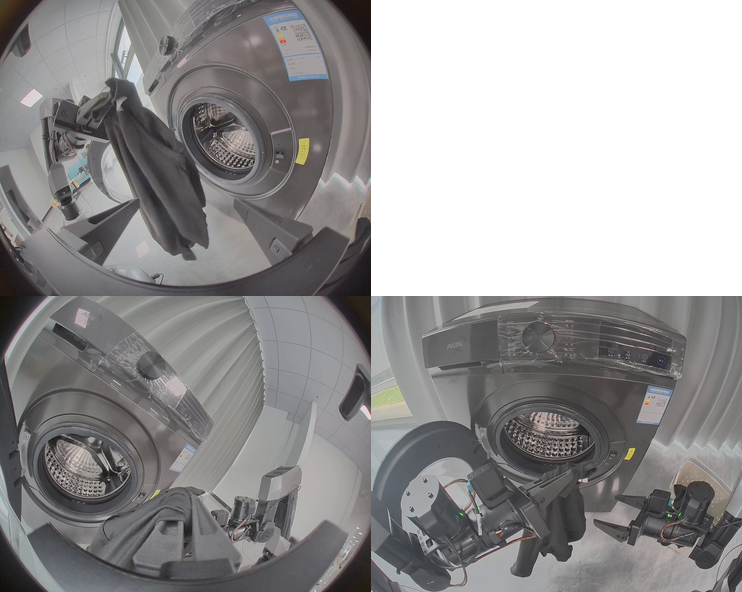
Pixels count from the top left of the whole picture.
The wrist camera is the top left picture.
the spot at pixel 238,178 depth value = 324mm.
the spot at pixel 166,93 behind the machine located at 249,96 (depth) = 181mm.
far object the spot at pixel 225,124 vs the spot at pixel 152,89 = The spot at pixel 225,124.
